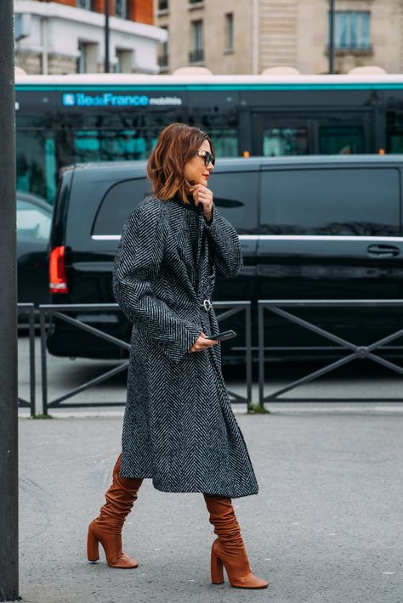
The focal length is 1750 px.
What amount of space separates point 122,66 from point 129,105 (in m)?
36.3

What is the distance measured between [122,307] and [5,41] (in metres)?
1.15

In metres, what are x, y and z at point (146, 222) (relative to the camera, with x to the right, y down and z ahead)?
(-0.20, -0.29, 6.52)

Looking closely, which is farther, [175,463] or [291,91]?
[291,91]

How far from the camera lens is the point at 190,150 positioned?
6590mm

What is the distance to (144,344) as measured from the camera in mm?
6663

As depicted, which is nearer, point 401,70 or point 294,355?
point 294,355

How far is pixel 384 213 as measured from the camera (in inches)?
572

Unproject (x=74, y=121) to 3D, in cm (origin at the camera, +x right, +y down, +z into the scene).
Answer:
(-177, -251, 2438)

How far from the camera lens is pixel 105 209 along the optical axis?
14.5 m

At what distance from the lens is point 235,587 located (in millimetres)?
6742

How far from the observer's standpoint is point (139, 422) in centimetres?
677

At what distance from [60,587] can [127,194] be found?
26.4 ft

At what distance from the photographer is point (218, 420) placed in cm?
663

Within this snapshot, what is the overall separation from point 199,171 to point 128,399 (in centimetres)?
96

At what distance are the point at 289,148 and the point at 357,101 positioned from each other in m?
1.18

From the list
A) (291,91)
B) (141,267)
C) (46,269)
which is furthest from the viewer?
(291,91)

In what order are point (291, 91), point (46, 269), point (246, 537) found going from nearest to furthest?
point (246, 537), point (46, 269), point (291, 91)

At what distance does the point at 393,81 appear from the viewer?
24.4 metres

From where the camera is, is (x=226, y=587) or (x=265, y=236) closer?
(x=226, y=587)

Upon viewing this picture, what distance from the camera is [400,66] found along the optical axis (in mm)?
78783

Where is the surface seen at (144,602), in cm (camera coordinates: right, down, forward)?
(-21, 112, 653)

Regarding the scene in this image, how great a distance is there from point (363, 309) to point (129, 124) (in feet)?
36.4
